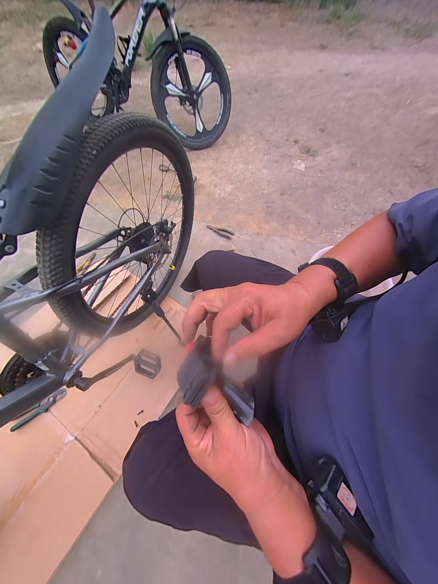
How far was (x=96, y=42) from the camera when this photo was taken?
0.290 meters

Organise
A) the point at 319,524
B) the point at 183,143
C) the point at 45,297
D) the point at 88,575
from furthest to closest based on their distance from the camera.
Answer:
the point at 183,143
the point at 88,575
the point at 45,297
the point at 319,524

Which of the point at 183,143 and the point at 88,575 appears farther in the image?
the point at 183,143

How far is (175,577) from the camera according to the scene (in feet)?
1.775

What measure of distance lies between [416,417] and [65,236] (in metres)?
0.506

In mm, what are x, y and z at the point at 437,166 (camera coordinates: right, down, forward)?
(1476, -848, 1295)

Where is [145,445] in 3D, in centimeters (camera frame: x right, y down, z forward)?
(-12.1, 25.2, 31.5)

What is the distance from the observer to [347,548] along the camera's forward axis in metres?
0.187

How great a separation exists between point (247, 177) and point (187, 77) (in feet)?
2.187

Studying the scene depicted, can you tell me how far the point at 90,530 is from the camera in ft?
1.840

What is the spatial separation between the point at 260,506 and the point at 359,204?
4.825ft

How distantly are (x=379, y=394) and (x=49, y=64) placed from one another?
2341 mm

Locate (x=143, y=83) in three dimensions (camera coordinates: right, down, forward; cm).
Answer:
(-76.0, -210.9, 194.2)

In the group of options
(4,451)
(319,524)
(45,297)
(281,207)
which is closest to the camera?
(319,524)

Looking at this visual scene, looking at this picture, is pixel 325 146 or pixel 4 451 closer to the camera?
pixel 4 451

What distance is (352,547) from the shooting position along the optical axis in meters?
0.191

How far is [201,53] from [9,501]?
214.7 centimetres

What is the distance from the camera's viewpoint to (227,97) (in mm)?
1270

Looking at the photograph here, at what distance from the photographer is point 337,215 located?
1118 millimetres

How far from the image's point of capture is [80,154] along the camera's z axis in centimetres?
32.8

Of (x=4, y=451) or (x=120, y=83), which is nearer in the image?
(x=4, y=451)

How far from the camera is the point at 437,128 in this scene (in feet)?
4.680

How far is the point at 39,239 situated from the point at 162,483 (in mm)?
433
